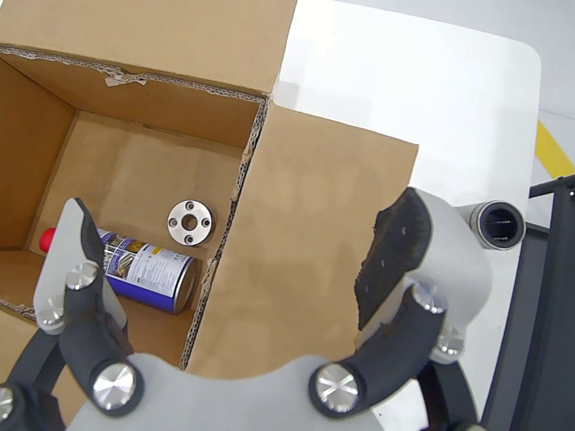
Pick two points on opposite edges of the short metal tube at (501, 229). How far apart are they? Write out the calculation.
Actual size ~ 5.6 cm
Edge pixels: (482, 202), (513, 247)
Size in pixels = sqrt((513 - 482)**2 + (247 - 202)**2) = 55 px
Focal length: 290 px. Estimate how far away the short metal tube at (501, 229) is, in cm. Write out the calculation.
Distance = focal length * actual size / size in pixels = 290 * 5.6 / 55 = 29.5 cm
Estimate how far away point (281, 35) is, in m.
0.248
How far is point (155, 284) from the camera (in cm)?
31.5
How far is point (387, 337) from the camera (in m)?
0.065
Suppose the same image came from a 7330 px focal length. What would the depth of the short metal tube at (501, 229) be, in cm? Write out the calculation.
Distance = focal length * actual size / size in pixels = 7330 * 5.6 / 55 = 746.3 cm
